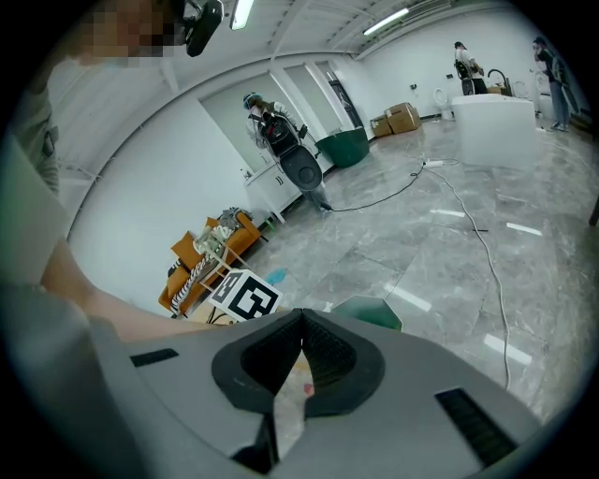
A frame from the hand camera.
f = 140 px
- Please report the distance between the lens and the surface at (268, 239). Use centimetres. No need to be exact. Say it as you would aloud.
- two hundred centimetres
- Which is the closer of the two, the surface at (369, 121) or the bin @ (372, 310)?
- the bin @ (372, 310)
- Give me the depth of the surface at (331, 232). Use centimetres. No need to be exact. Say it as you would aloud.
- one hundred twenty-five centimetres
